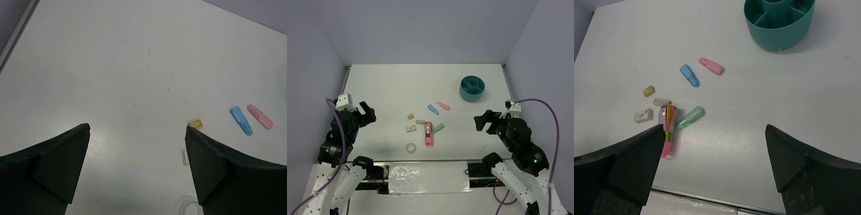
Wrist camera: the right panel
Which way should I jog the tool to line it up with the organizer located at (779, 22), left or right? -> right
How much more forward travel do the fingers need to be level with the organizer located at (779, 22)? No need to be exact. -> 32 centimeters
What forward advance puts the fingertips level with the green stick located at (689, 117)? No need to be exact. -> 19 centimeters
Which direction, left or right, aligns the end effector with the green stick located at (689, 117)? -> left
